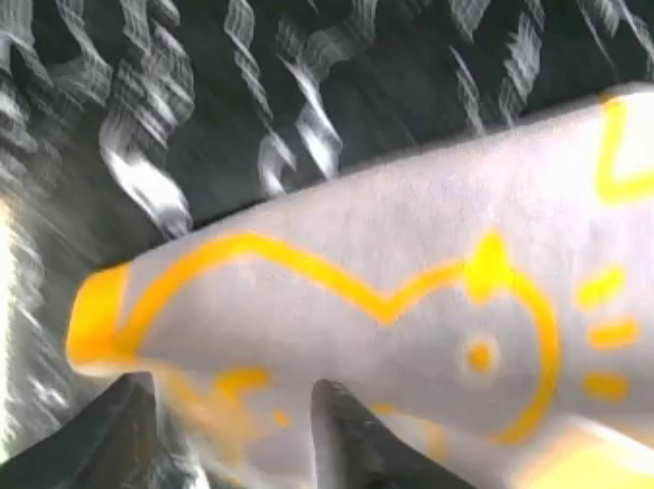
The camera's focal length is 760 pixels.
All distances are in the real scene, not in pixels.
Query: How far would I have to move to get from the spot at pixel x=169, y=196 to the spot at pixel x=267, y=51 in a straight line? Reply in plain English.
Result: It's about 60 mm.
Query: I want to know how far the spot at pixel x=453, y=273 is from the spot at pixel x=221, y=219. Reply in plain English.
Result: That's roughly 86 mm.
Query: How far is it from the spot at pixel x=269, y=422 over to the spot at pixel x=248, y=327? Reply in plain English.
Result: Looks like 35 mm.
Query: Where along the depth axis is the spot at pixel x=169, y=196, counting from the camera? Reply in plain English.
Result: Roughly 260 mm from the viewpoint.
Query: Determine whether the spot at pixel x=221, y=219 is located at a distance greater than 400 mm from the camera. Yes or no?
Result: no
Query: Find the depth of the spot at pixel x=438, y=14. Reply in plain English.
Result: The spot at pixel x=438, y=14 sits about 278 mm away.
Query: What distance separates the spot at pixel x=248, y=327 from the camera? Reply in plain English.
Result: I'd estimate 259 mm.
